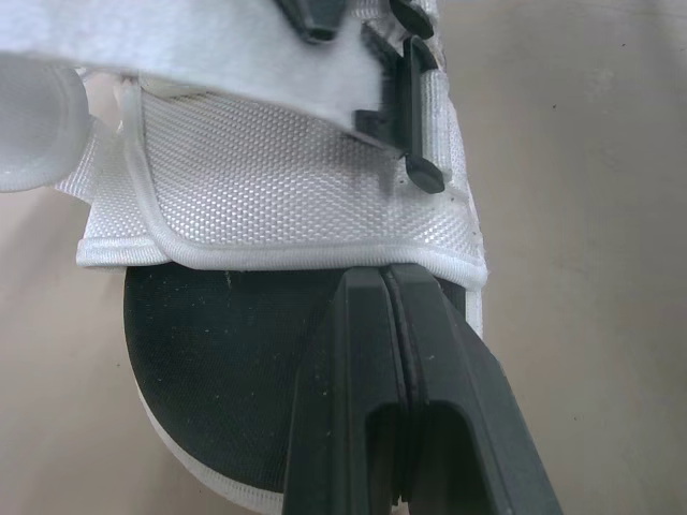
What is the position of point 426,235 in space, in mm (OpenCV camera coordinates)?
(18, -5, 93)

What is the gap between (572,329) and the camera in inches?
4.74

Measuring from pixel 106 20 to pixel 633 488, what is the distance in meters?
0.145

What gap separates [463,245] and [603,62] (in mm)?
151

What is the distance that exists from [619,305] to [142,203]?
0.139 meters

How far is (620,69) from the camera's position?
0.182m

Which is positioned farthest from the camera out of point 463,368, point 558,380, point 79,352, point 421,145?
point 79,352

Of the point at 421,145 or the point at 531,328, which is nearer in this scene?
the point at 421,145

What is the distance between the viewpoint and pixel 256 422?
3.62 inches

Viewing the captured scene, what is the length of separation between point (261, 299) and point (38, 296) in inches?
5.74

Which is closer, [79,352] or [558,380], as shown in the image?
[558,380]

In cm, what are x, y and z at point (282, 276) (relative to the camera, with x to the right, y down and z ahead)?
(-1.5, 0.4, 10.1)

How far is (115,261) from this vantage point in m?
0.117

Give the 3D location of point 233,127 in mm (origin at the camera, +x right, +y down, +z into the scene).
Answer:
(-30, -35, 111)

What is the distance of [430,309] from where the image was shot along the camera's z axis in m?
0.068

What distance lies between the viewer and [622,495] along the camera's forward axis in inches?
3.81

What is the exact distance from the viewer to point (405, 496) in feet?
0.207

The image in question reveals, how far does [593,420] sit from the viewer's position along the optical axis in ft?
0.349

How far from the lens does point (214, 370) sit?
0.100 m

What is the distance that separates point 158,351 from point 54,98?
6.9 centimetres

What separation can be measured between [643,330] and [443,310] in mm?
83

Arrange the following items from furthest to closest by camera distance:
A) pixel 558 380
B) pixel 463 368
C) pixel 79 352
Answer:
1. pixel 79 352
2. pixel 558 380
3. pixel 463 368
